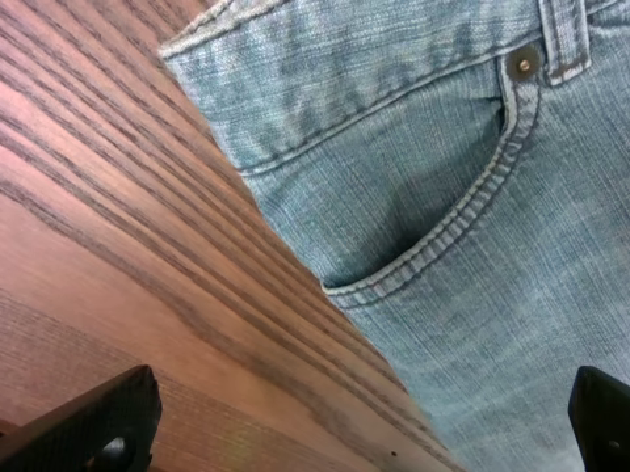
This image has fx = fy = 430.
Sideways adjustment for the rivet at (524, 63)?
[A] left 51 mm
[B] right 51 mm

[B] right 51 mm

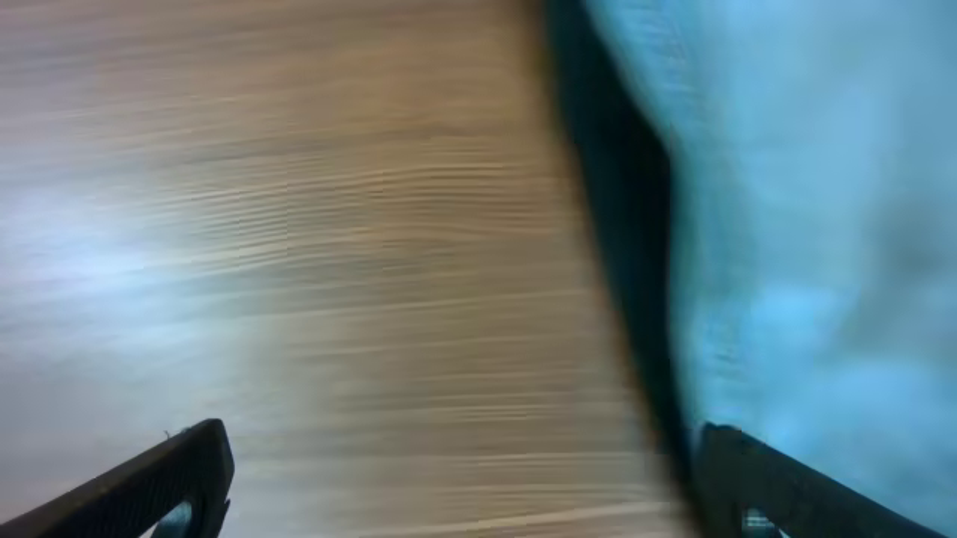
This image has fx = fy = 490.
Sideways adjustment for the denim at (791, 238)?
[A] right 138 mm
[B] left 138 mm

[A] right 138 mm

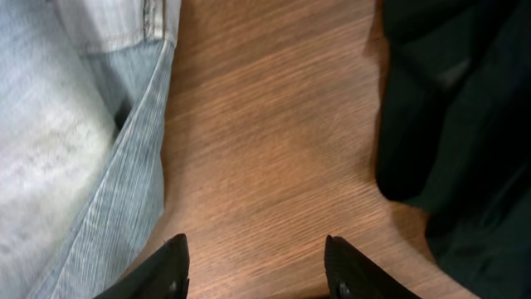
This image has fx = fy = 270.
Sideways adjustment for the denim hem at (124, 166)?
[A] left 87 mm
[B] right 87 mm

[A] left 87 mm

